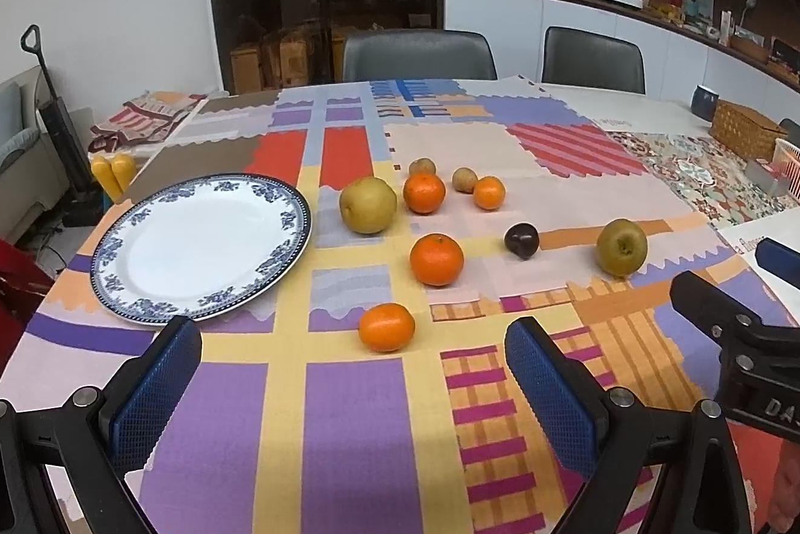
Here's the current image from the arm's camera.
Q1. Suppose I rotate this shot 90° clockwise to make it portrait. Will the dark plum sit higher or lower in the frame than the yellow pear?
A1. lower

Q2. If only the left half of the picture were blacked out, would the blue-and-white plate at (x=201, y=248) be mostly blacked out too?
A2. yes

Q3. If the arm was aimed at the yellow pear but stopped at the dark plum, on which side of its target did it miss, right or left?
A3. right

